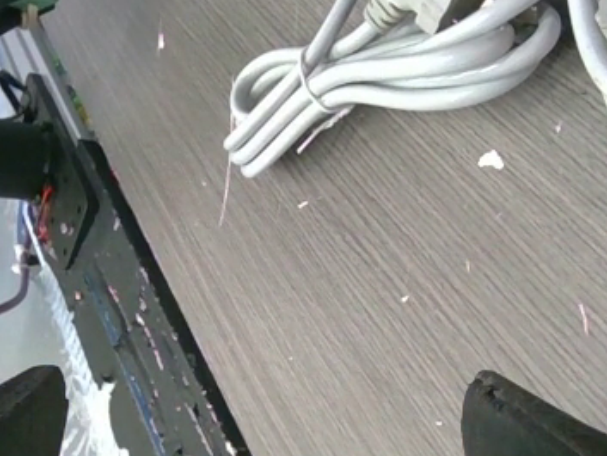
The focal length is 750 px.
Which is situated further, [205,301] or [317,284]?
[205,301]

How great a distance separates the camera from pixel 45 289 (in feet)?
1.996

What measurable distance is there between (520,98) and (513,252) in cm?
5.1

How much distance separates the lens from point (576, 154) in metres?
0.239

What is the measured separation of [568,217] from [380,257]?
8.5 centimetres

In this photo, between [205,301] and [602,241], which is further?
[205,301]

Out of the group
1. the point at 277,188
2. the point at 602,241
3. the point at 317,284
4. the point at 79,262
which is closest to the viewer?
the point at 602,241

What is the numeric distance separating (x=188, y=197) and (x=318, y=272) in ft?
0.428

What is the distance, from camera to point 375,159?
0.311m

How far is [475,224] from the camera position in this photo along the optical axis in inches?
10.51

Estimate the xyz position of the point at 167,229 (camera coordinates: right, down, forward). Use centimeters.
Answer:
(-8.3, 0.2, 45.3)

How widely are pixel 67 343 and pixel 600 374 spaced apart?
0.437 m

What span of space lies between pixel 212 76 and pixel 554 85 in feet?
0.729

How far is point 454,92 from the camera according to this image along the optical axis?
0.241 meters

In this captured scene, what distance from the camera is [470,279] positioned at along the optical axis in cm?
26.6

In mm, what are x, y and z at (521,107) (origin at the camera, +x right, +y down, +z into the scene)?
(73, -40, 257)

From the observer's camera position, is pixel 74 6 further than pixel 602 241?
Yes

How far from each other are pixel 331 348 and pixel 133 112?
0.839 feet

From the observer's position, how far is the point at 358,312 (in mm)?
311

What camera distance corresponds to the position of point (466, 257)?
269mm

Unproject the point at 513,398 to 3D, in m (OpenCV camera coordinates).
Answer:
(0.035, 0.028, 0.122)

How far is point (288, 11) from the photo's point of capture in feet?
1.213

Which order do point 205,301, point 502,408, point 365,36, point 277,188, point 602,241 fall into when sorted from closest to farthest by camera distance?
point 502,408
point 602,241
point 365,36
point 277,188
point 205,301
